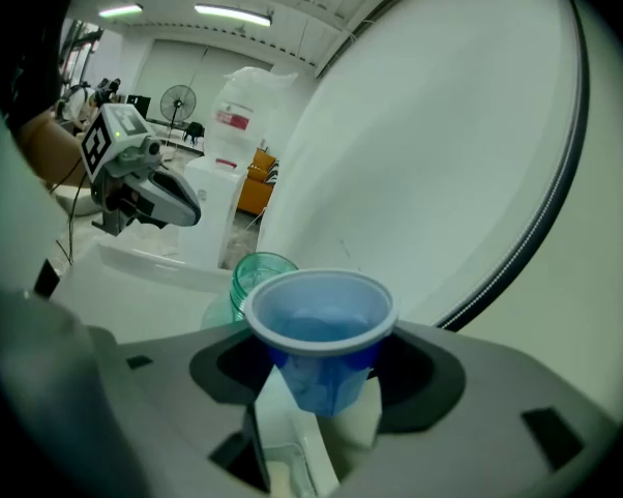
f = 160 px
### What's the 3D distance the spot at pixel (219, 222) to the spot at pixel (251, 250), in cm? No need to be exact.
92

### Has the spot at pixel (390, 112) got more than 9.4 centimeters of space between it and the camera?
Yes

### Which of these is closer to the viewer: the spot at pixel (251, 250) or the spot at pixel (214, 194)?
spot at pixel (214, 194)

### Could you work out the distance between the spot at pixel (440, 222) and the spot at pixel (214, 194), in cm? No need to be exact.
88

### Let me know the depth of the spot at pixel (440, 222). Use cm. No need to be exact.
11

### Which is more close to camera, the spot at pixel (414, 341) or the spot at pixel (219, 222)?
spot at pixel (414, 341)

